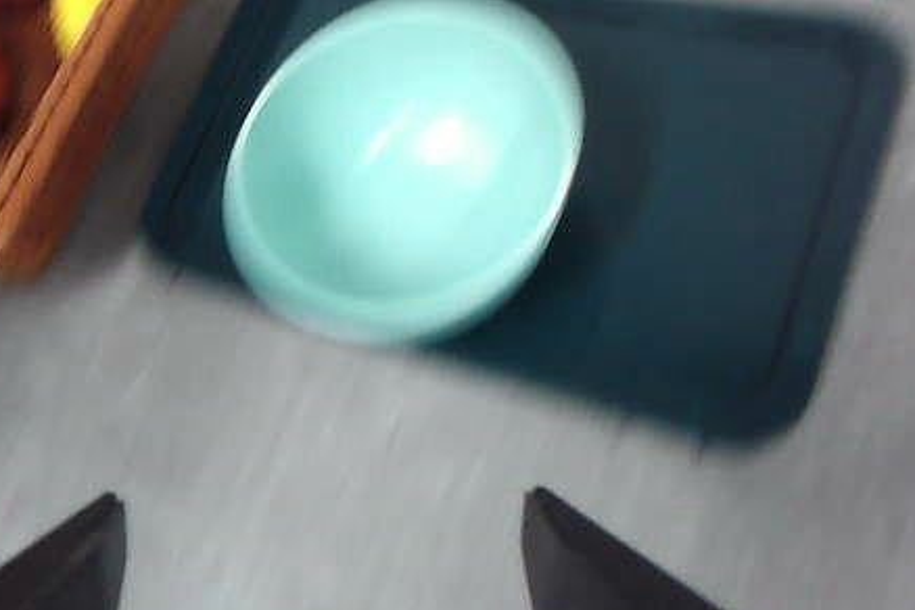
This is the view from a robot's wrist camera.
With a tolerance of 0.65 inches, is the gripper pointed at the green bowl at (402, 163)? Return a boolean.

false

